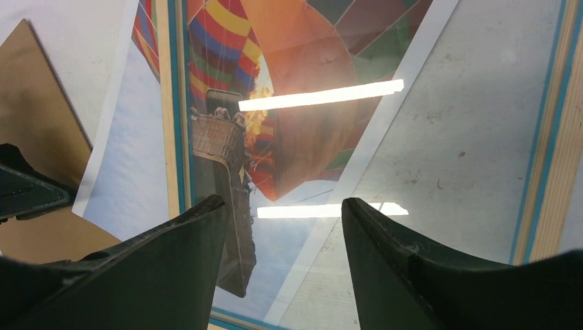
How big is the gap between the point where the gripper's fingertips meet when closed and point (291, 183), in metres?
0.14

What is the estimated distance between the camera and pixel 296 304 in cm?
30.9

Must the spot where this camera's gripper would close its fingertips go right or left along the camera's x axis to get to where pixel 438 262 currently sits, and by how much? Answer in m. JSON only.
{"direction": "right", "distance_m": 0.037}

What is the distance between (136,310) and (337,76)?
22.8cm

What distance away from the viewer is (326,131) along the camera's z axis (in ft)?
0.86

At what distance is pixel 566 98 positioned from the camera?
0.20 meters

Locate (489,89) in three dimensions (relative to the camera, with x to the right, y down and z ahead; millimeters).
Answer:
(146, -55, 215)

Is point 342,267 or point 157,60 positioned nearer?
point 342,267

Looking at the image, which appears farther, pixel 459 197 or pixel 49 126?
pixel 49 126

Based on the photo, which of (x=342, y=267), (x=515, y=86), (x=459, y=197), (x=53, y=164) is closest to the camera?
(x=515, y=86)

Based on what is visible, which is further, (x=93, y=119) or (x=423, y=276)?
(x=93, y=119)

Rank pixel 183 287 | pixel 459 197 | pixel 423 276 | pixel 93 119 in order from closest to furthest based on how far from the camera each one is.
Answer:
pixel 423 276 → pixel 183 287 → pixel 459 197 → pixel 93 119

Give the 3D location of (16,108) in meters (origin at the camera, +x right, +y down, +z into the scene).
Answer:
(-0.379, -0.078, 0.409)

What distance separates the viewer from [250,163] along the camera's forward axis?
11.70 inches

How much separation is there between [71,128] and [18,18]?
15.3 cm

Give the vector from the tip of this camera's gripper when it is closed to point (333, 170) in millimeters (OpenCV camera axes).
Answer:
(42, -13, 119)

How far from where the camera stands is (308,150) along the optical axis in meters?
0.27

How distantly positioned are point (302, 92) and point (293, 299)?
20.9 centimetres

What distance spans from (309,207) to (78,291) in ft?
0.80

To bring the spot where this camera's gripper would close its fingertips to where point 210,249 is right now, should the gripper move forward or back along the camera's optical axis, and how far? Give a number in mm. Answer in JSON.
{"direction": "back", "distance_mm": 31}

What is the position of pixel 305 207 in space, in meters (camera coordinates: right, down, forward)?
(0.016, 0.041, 0.285)

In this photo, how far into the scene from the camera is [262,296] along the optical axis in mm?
322

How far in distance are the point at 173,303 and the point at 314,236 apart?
21.5cm

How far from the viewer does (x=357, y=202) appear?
0.428ft

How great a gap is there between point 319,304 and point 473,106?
0.748 ft

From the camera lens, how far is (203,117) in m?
0.31

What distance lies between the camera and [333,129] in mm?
262
